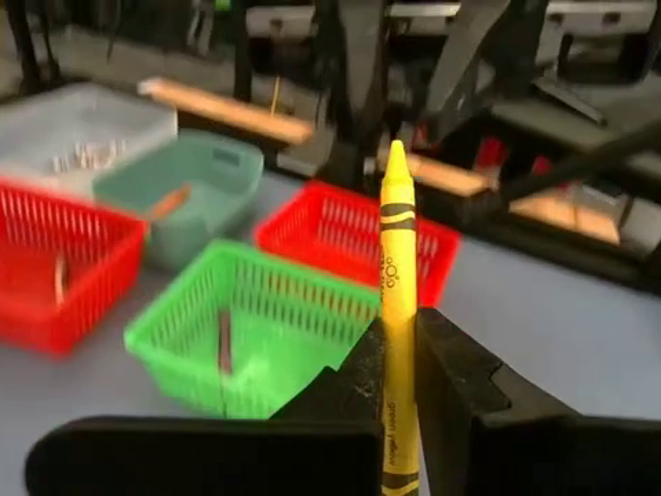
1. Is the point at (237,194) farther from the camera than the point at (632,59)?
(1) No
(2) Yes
(2) Yes
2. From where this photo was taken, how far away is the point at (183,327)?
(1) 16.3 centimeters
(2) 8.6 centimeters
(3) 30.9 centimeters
(3) 30.9 centimeters
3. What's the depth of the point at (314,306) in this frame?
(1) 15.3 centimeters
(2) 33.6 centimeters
(2) 33.6 centimeters
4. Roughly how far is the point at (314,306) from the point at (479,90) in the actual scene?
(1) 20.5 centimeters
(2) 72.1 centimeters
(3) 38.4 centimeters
(1) 20.5 centimeters
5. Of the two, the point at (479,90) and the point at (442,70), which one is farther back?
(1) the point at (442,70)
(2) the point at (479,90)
(2) the point at (479,90)
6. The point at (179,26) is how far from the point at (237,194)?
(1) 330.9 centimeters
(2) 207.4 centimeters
(1) 330.9 centimeters
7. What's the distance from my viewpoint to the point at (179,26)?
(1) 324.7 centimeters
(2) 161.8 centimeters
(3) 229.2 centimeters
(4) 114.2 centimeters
(1) 324.7 centimeters
